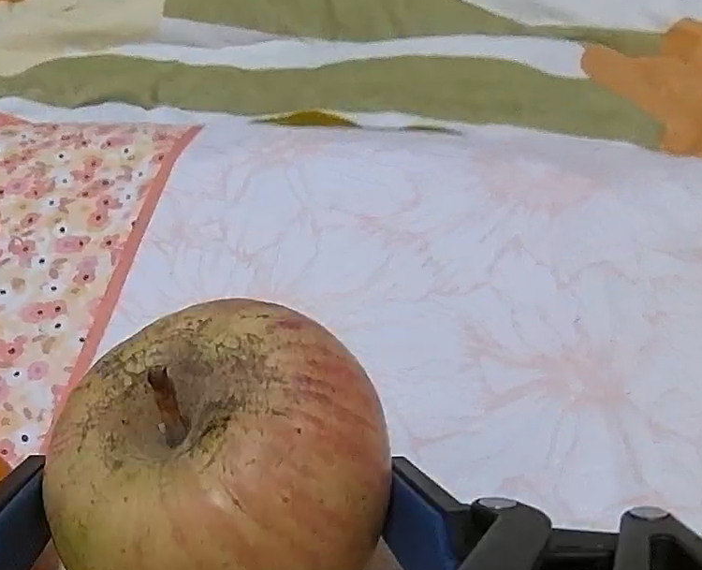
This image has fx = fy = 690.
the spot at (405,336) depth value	8.6 inches
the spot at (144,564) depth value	3.8 inches
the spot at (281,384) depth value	4.4 inches
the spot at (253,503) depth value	3.9 inches
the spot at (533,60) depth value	23.3 inches
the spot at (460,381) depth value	8.2 inches
